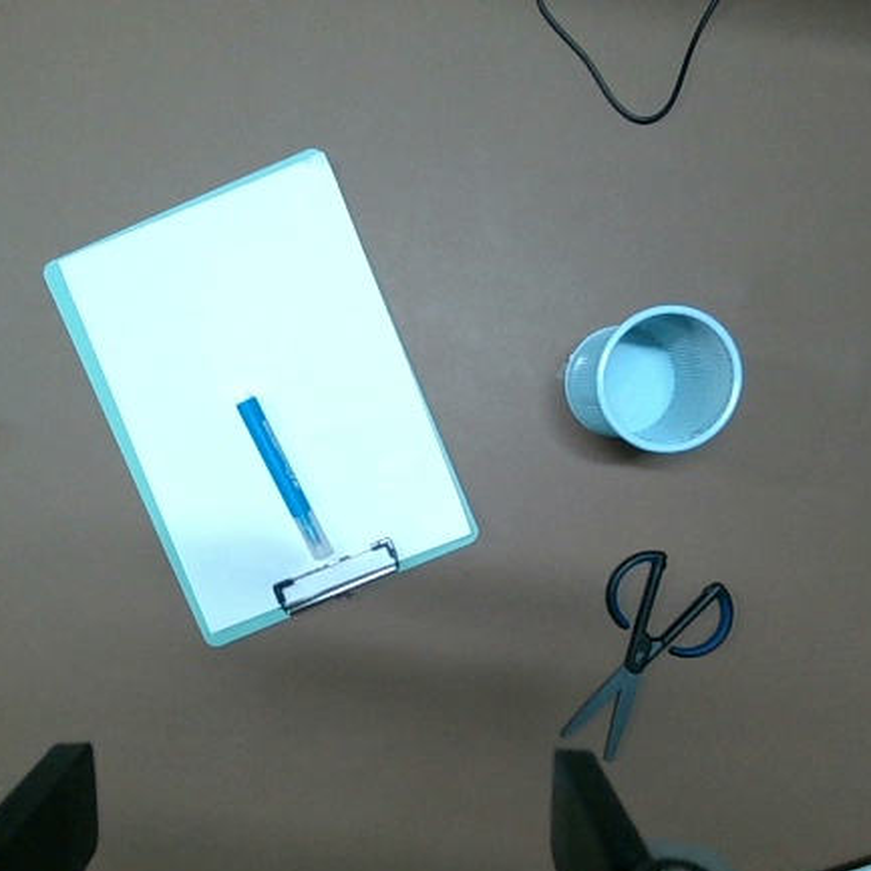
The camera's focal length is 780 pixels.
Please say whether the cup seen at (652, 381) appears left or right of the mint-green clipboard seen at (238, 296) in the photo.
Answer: right
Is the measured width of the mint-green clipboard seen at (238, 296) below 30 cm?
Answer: yes
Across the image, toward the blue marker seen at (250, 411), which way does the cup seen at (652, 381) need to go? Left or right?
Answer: left
